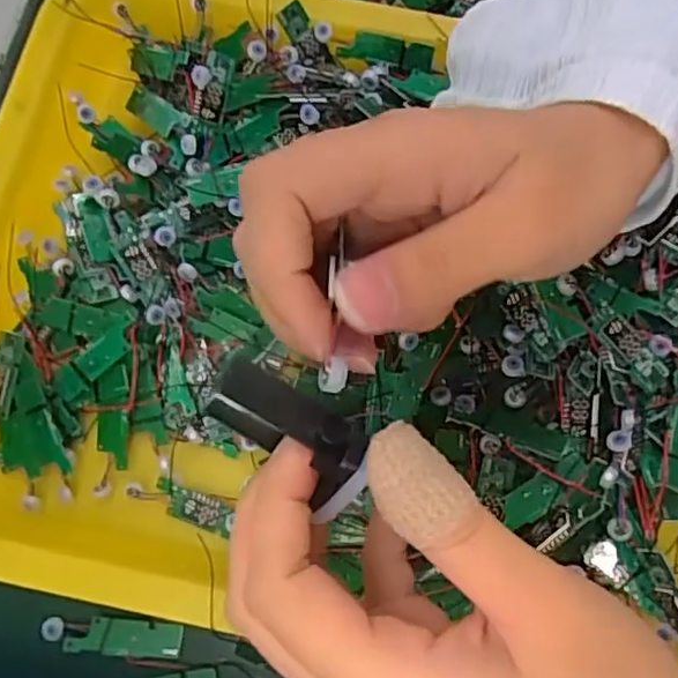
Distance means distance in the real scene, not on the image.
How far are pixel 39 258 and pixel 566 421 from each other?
224mm

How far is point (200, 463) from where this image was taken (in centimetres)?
27.7

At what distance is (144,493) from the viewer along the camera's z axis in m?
0.272

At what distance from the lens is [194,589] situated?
239mm

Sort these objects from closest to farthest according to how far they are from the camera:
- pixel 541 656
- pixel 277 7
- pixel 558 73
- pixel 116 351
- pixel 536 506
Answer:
pixel 541 656 → pixel 558 73 → pixel 536 506 → pixel 116 351 → pixel 277 7

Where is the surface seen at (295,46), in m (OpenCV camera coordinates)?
(-0.018, -0.126, 0.298)

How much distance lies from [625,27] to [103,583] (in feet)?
0.822

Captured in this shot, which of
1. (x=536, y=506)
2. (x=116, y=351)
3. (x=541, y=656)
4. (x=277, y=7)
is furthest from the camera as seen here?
(x=277, y=7)

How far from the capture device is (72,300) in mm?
286

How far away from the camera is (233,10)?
30.6 centimetres

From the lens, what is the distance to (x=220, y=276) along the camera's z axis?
29.2 cm

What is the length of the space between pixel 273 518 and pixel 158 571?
11.4cm

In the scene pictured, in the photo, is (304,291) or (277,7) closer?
(304,291)

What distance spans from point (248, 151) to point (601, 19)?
14.0 centimetres

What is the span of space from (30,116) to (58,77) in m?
0.022

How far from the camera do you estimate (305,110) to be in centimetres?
28.0

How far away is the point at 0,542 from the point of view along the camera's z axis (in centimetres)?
24.7

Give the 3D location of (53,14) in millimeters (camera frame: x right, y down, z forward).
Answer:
(-122, -139, 302)

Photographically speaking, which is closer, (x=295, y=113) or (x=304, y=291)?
(x=304, y=291)

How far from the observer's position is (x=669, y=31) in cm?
19.8

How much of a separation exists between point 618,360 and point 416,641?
14.0 cm

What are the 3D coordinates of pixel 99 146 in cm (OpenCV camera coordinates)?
(-10.4, -8.4, 30.6)

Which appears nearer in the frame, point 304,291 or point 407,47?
point 304,291
